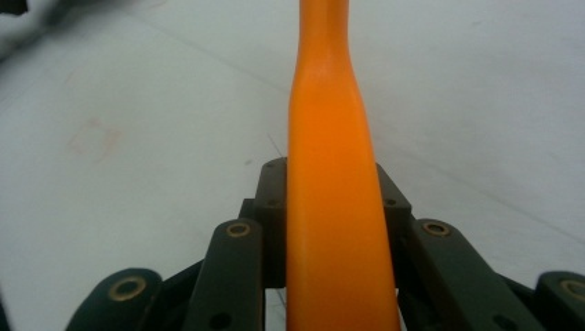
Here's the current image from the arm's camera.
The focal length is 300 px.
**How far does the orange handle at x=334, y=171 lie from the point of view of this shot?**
The depth is 7.9 centimeters.

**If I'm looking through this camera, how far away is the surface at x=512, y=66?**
Approximately 14.1 centimeters.

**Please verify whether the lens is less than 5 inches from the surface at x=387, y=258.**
Yes

